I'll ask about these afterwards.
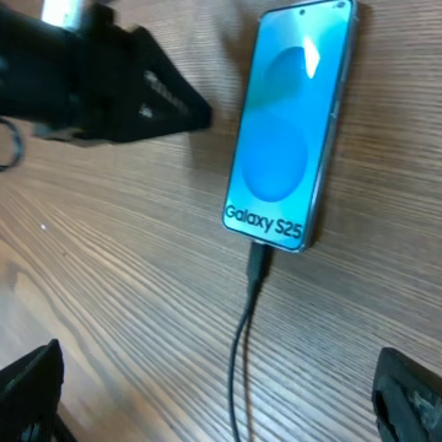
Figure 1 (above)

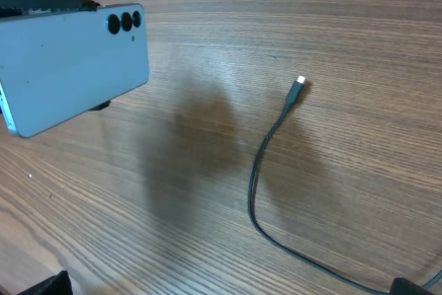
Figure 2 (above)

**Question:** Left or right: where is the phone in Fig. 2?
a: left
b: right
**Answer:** a: left

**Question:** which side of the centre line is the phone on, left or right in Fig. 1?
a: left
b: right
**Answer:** b: right

